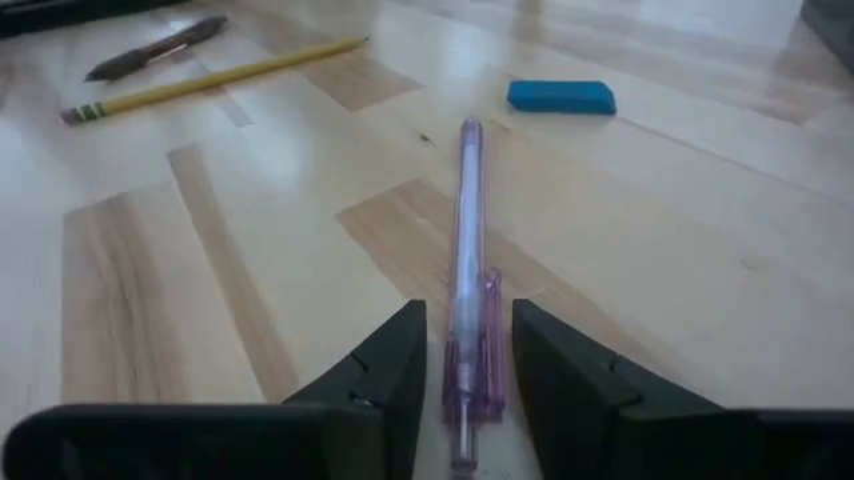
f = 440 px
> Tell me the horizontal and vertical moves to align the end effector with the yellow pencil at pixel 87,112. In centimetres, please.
left by 18.9 and up by 4.1
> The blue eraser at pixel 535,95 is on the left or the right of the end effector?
right
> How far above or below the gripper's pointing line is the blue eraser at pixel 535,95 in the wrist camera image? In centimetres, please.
up by 4.9
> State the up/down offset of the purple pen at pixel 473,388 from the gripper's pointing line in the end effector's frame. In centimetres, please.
down by 0.9
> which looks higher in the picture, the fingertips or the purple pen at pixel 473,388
the fingertips
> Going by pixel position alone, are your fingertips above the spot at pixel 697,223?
no
